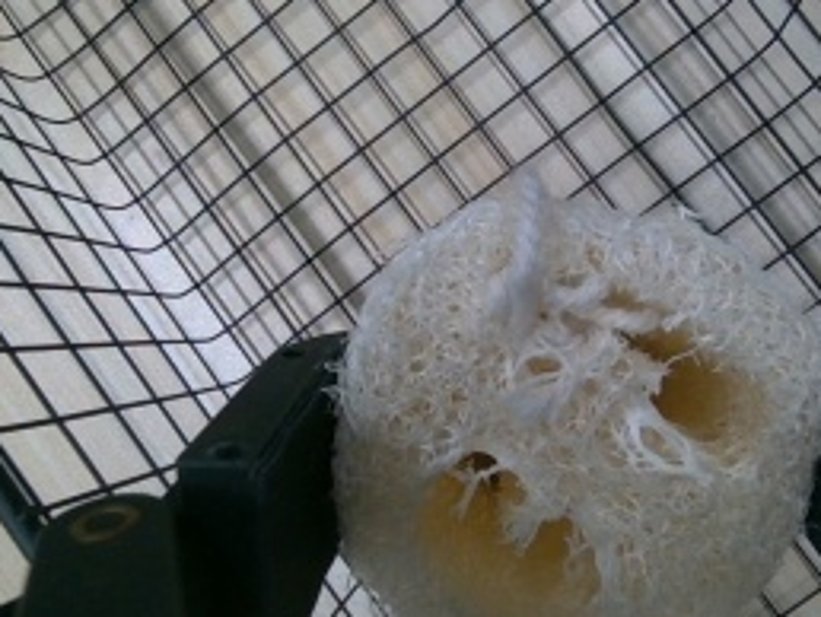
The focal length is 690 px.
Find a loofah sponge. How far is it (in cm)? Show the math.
Position in the image: (587, 389)
Opposite edges: (339, 398), (807, 490)
Apparent size = √((807 - 339)² + (490 - 398)²) = 477 px
True size ≈ 5.0 cm
Distance = focal length · true size / apparent size = 690 · 5.0 / 477 = 7.2 cm
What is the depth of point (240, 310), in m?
0.168
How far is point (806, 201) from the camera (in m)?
0.156
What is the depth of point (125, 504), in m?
0.066
